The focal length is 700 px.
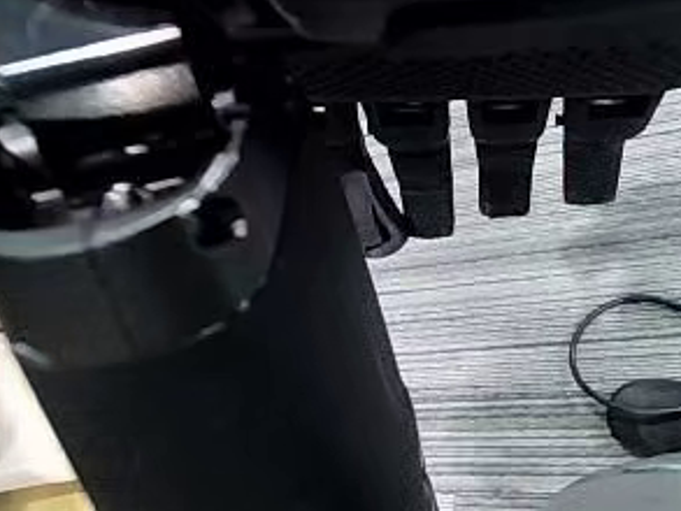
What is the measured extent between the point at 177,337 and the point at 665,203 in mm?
595

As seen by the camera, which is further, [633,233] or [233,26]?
[633,233]

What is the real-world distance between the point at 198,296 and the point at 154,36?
0.072 ft

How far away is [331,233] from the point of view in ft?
0.237

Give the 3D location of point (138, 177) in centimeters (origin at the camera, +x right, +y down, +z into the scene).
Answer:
(-1.8, -0.7, 6.8)

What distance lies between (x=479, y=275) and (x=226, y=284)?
1.969 feet

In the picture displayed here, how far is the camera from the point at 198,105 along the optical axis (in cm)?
6.4

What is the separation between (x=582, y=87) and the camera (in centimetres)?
7.0

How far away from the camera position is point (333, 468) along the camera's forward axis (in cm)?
7.5

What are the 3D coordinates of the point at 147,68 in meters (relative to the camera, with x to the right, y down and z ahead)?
(-0.016, -0.016, 0.062)

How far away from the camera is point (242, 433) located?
0.070 m

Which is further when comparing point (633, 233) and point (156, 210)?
point (633, 233)

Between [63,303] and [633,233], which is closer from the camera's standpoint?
[63,303]

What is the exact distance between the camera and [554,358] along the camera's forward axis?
0.597 m

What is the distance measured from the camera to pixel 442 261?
0.667 m

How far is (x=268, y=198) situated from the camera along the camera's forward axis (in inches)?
2.57

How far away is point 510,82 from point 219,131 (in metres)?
0.029

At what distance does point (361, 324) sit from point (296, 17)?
0.108 feet

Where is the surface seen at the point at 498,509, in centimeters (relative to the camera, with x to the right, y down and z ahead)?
(14.0, 22.4, 59.6)

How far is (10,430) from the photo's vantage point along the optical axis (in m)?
0.426
